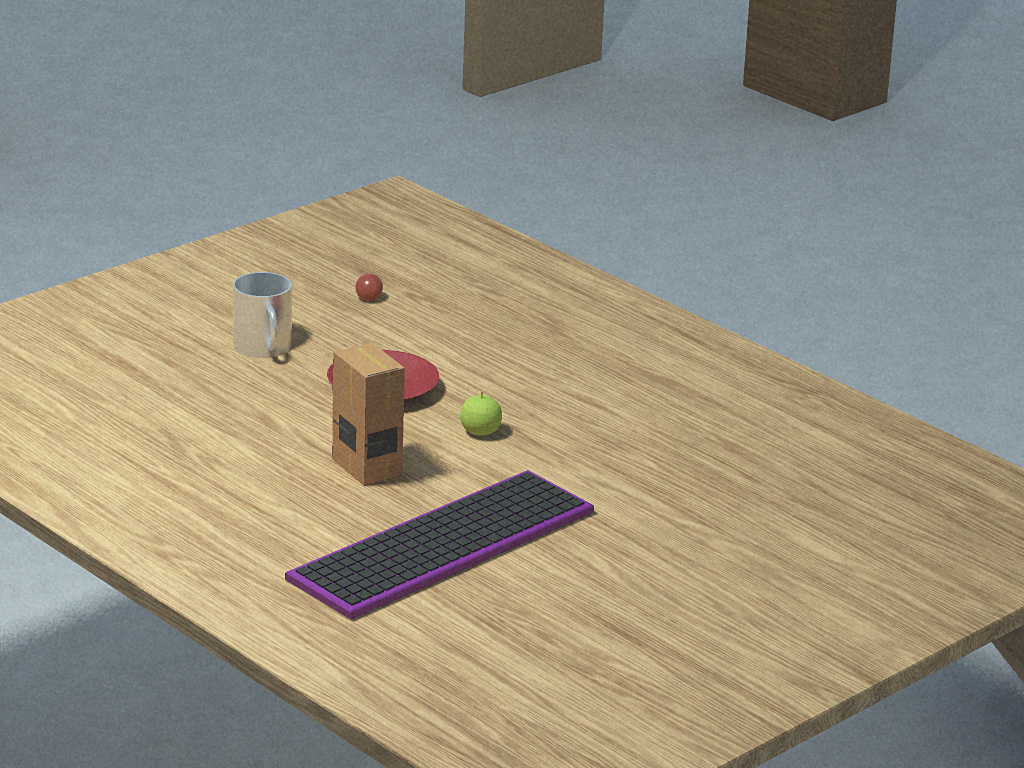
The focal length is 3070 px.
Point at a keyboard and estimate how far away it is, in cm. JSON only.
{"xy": [438, 544], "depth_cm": 403.5}
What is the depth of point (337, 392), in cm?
421.0
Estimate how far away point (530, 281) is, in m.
4.817
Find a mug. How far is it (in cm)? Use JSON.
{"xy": [262, 314], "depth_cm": 451.0}
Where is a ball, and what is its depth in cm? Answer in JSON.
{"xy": [369, 287], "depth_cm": 470.4}
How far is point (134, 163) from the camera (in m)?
7.160
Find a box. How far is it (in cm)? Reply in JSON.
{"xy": [368, 413], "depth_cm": 415.6}
